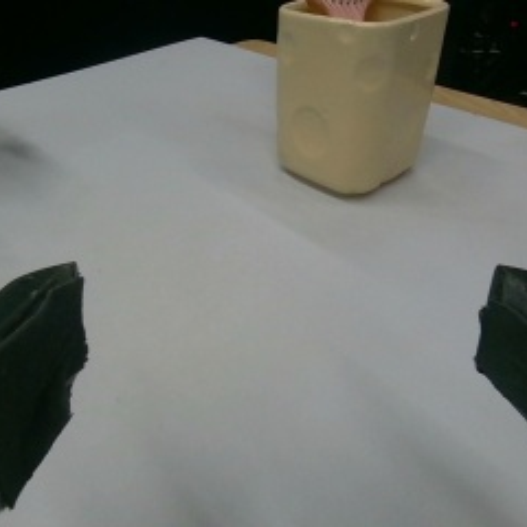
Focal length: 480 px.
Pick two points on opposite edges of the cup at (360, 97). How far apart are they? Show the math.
Physical size ≈ 9.7 cm
Edges: (277, 97), (431, 97)
Size in the image = 431 - 277 = 154 px
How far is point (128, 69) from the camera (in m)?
0.567
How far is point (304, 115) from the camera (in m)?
0.303
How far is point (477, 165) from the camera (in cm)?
34.7
